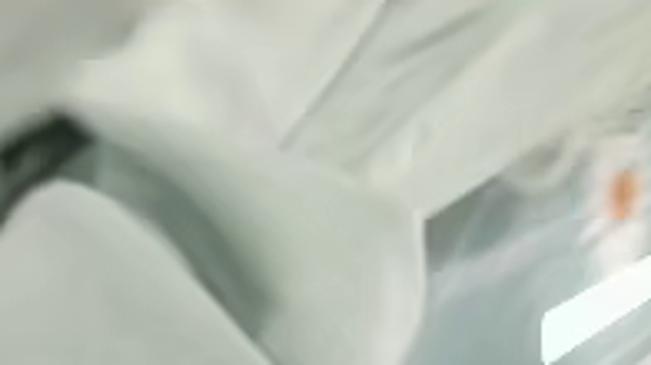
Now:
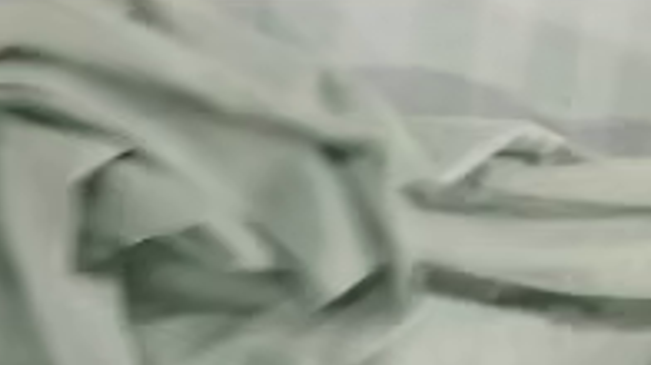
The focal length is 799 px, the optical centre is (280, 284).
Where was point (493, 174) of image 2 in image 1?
out of view
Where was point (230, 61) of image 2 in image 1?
out of view
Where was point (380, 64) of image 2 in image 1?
out of view
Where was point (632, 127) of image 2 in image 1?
out of view
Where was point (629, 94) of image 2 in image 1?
out of view
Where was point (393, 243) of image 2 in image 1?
out of view
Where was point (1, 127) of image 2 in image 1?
out of view
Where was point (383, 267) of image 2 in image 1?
out of view
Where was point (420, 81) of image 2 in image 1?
out of view
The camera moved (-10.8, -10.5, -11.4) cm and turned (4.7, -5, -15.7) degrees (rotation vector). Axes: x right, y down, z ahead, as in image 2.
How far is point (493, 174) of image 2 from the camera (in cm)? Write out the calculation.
In image 1: out of view, so can't triangulate
Depth by eye ~ 39.2 cm
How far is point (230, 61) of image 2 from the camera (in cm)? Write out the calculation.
In image 1: out of view, so can't triangulate
Depth by eye ~ 29.4 cm
